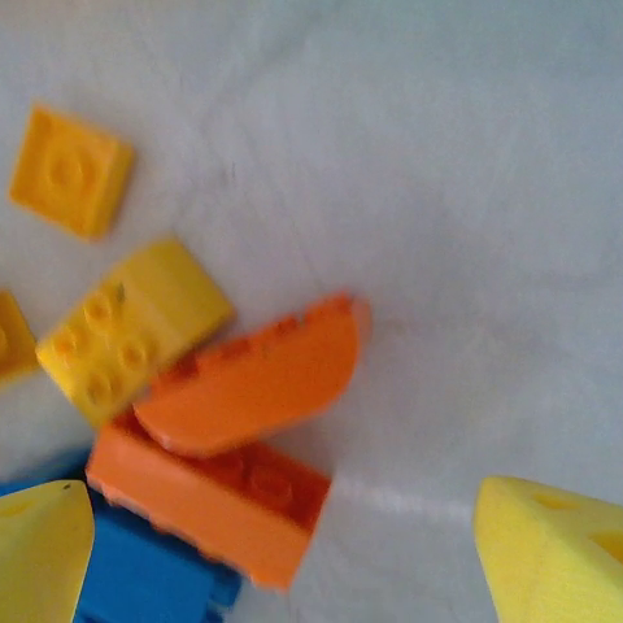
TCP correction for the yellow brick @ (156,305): Left: 1.4 in, then up: 0.4 in
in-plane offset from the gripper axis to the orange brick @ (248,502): Left: 0.3 in, then down: 1.1 in
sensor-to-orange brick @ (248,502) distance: 5.1 in
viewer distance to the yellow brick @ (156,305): 5.7 in
